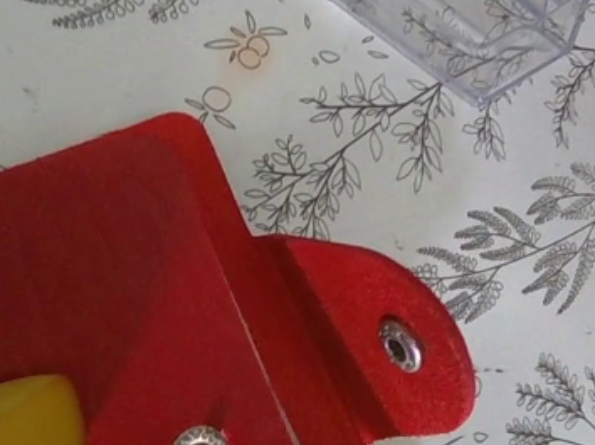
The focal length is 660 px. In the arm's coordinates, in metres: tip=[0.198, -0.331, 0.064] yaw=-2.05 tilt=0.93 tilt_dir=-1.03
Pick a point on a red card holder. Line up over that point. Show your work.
Red card holder: at (105, 264)
Going straight down, the gripper lands at: (296, 395)
Error right in the image ≈ -0.037 m
Error up in the image ≈ 0.021 m
Image right, in the arm's axes = (cos(yaw), sin(yaw)) = (cos(-2.05), sin(-2.05)) = (-0.461, -0.887)
Image up, in the arm's axes = (-sin(yaw), cos(yaw)) = (0.887, -0.461)
Move = error right · image right + error up · image up = -0.037 · (-0.461, -0.887) + 0.021 · (0.887, -0.461) = (0.036, 0.023) m
New position = tip + move = (0.198, -0.331) + (0.036, 0.023) = (0.234, -0.308) m
Distance to move = √(0.036² + 0.023²) = 0.043 m
Lined up to begin with (within 0.02 m)? 0.043 ≥ 0.02, so no
